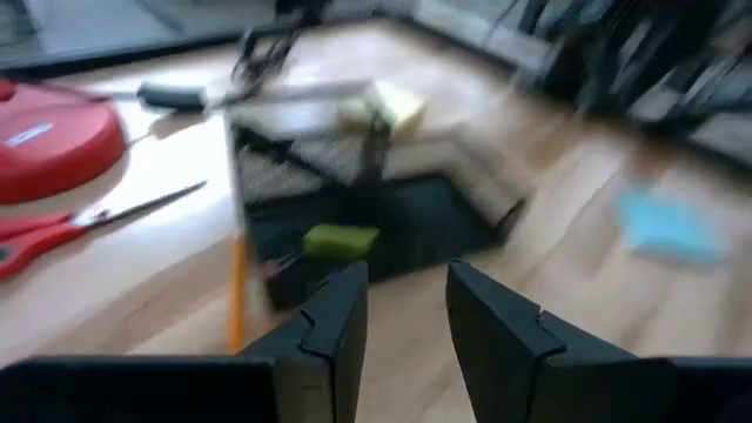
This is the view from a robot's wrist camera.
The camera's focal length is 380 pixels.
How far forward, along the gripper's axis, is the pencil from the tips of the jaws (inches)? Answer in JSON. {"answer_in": 4.0}
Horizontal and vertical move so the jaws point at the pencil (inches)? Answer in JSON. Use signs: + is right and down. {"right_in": -3.9, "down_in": 3.5}
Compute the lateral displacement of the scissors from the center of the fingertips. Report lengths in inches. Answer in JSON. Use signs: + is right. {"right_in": -9.5}
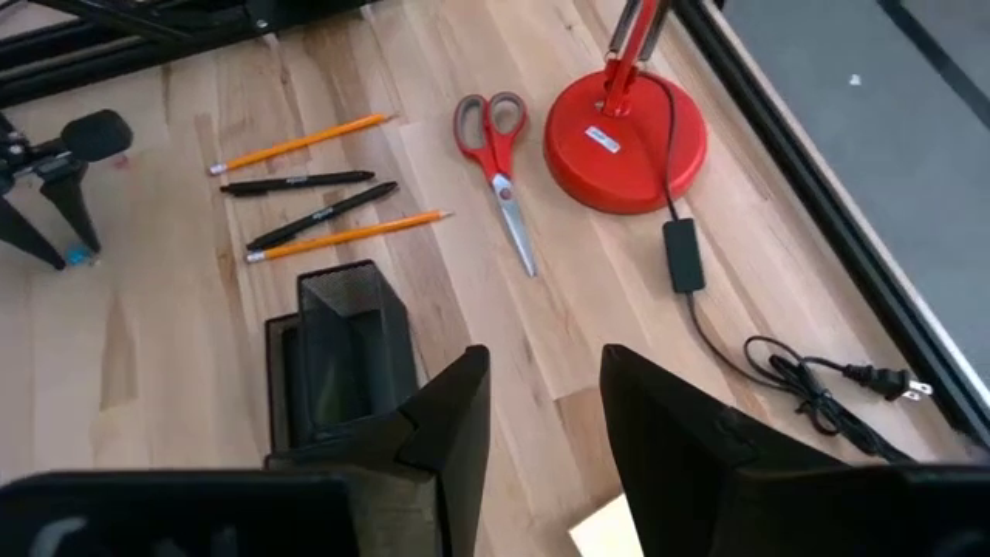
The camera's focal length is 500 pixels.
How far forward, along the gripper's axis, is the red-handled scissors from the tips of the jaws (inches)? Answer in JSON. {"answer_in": 15.8}
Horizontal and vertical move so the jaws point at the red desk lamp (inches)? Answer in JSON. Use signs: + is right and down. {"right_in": 3.3, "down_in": -0.9}
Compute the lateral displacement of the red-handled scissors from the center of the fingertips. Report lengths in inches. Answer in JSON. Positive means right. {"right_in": -1.0}
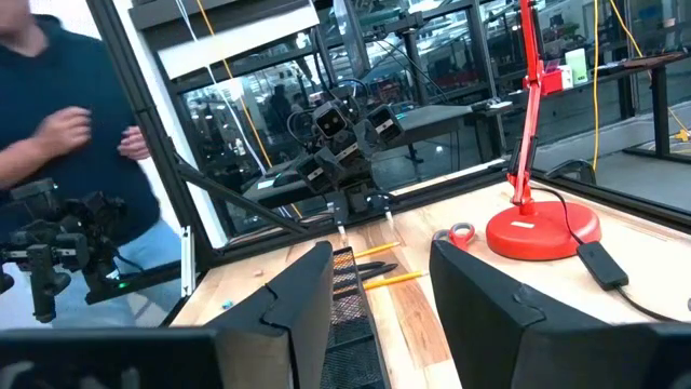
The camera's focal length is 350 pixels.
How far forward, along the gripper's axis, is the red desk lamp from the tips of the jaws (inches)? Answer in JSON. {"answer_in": 12.9}
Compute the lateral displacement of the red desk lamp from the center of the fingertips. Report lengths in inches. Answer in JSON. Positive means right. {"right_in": 9.0}
